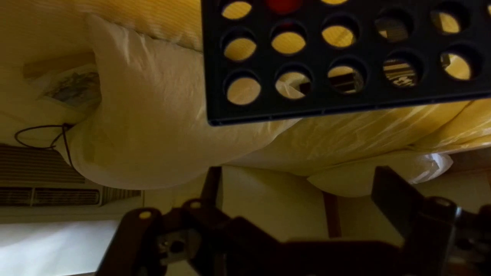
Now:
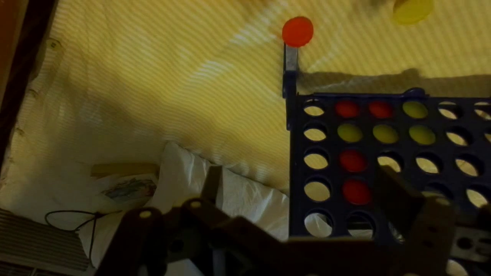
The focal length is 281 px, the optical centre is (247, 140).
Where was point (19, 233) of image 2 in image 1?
[1, 159]
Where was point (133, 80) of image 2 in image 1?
out of view
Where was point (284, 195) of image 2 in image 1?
hidden
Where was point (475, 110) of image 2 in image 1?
out of view
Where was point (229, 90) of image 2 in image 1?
out of view
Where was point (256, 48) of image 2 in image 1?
out of view
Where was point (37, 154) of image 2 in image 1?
out of view
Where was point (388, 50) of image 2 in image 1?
out of view
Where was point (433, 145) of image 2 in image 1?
out of view
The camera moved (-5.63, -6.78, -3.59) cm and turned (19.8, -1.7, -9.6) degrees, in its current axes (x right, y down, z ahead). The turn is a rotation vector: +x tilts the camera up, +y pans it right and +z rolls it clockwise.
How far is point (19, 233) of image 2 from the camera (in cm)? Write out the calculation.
In image 1: (1, 159)
Lens distortion: small
Corrected for the turn = (1, 159) rotated by (-19.8, 1.7, 9.6) degrees = (-7, 216)
Disparity in x = -7 - 19 = -26 px
Pixels from centre = -7 - 247 = -254 px
Depth = (focal length * move right - pixels from centre * move ahead) / disparity = (281 * (-5.63) - (-254) * (-3.59)) / (-26) = (-1582.03 - 911.86) / (-26) = -2493.89 / (-26) = 95.9 cm
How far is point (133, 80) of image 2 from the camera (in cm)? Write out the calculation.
In image 1: out of view, so can't triangulate
Depth by eye ≈ 36.7 cm
